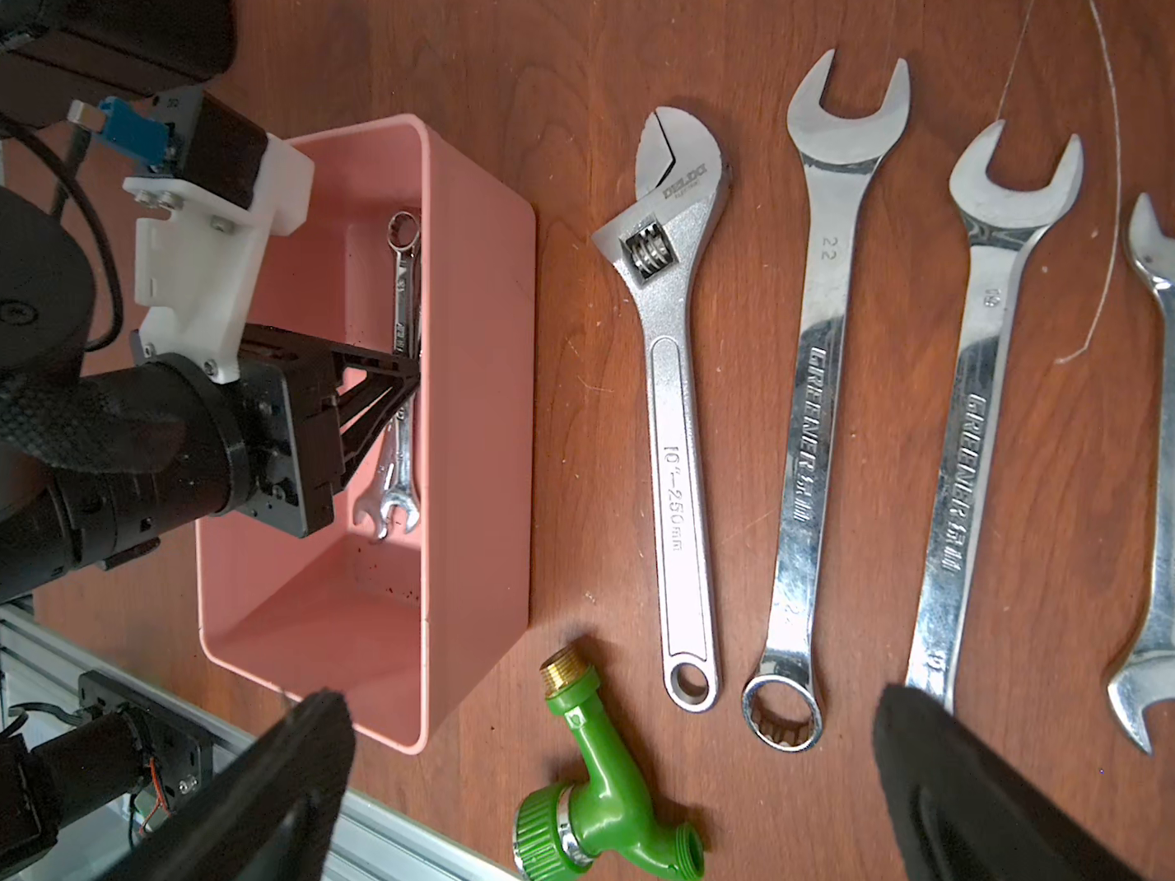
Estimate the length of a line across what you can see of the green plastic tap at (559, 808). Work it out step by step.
True size ≈ 6.7 cm
Edge pixels: (514, 837), (635, 761)
Apparent size = √((635 − 514)² + (837 − 761)²) = 143 px
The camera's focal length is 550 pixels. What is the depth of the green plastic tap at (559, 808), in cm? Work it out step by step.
Depth = focal length × true size ÷ apparent size = 550 × 6.7 ÷ 143 = 25.8 cm
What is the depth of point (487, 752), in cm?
31.3
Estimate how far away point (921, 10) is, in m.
0.197
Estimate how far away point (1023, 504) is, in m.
0.194
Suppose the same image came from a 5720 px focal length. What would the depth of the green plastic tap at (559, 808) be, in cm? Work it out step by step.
Depth = focal length × true size ÷ apparent size = 5720 × 6.7 ÷ 143 = 268.0 cm
